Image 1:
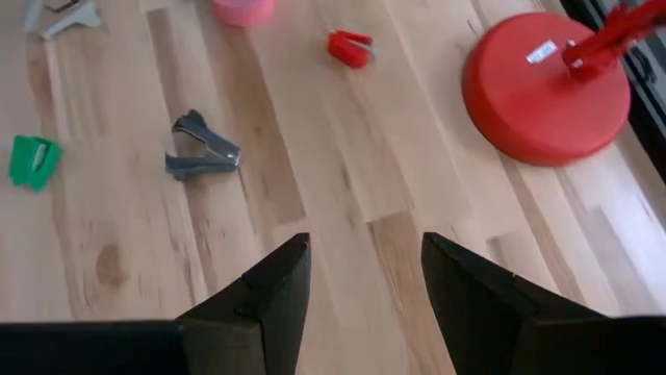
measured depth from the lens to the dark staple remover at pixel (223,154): 11 inches
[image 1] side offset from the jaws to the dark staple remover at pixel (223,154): Left: 4 inches
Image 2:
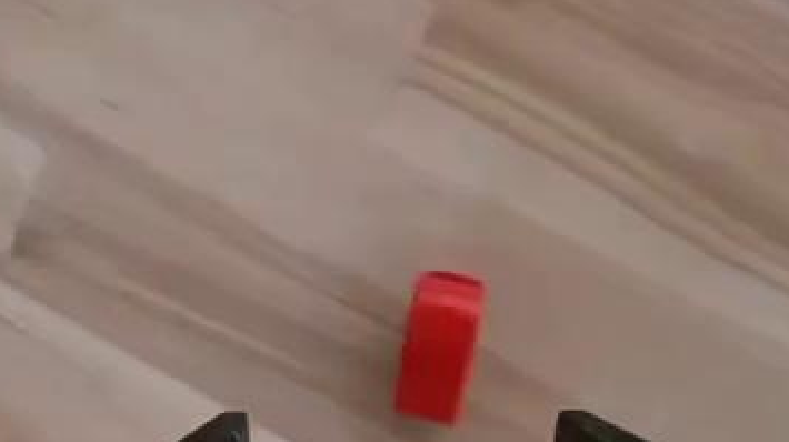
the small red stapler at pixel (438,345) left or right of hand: Right
